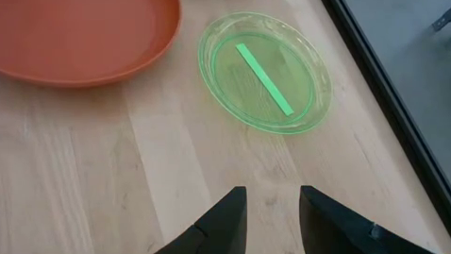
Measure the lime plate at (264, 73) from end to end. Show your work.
Physical size ≈ 16.2 cm
Opposite edges: (200, 40), (328, 104)
Size in pixels = √((328 - 200)² + (104 - 40)²) = 143 px
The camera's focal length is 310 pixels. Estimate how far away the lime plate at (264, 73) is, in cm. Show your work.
Distance = focal length · physical size / size in pixels = 310 · 16.2 / 143 = 35.1 cm
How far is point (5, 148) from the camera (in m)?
0.219
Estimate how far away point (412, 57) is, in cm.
208.8
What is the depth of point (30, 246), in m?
0.201
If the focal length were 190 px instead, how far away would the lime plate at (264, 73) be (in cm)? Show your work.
Distance = focal length · physical size / size in pixels = 190 · 16.2 / 143 = 21.5 cm
